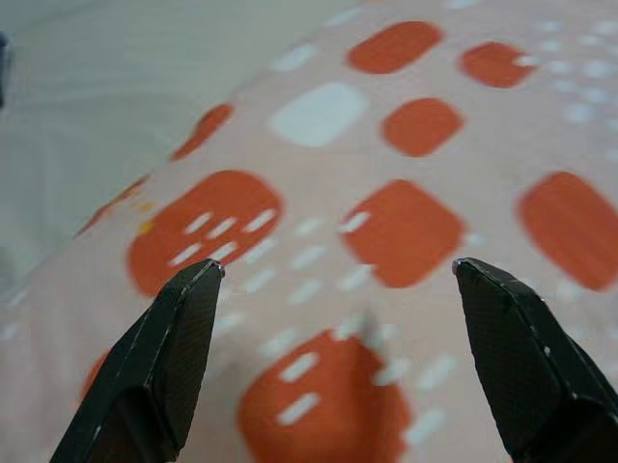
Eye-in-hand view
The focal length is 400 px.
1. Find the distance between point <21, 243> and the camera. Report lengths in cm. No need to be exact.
approx. 44 centimeters
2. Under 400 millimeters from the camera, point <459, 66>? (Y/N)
Y
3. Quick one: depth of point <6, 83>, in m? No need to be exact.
approx. 0.60 meters
